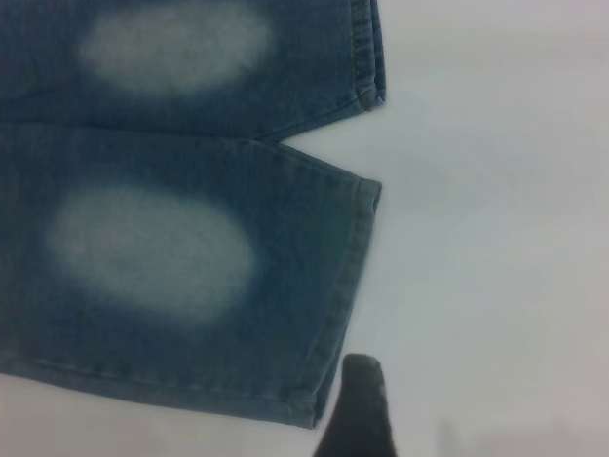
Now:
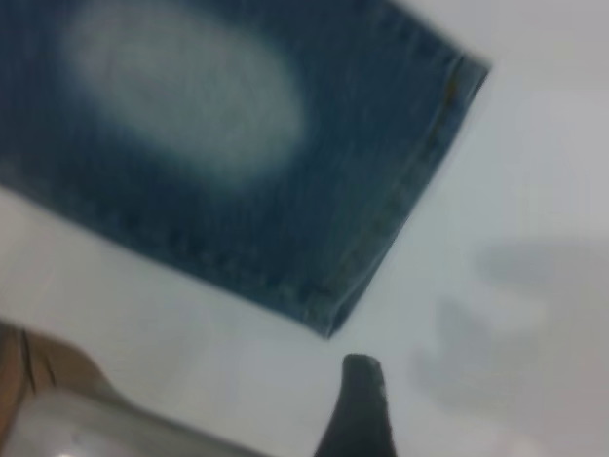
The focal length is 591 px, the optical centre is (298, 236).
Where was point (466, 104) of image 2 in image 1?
[373, 213]
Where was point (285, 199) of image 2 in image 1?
[251, 319]
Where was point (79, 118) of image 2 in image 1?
[67, 298]
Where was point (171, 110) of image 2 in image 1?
[143, 273]
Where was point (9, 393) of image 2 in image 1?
out of view
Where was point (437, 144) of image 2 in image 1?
[359, 247]
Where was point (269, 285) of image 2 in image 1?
[252, 395]
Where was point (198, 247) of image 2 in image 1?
[185, 379]
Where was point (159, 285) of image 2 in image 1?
[157, 423]
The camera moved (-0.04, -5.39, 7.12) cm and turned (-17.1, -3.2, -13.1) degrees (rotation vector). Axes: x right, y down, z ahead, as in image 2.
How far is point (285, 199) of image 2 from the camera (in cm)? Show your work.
Match in image 1: (251, 319)
Lens distortion: small
Corrected for the turn = (251, 319) rotated by (17.1, 3.2, 13.1) degrees = (287, 134)
Parallax in y = 134 - 199 = -65 px
Pixels from centre = 134 - 236 = -102 px
Depth = (focal length × move down - pixels from centre × move ahead) / parallax = (591 × (-5.39) - (-102) × 7.12) / (-65) = (-3185.49 - (-726.24)) / (-65) = -2459.25 / (-65) = 37.8 cm
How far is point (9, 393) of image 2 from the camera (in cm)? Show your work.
Match in image 1: out of view, so can't triangulate
Depth ≈ 40.6 cm
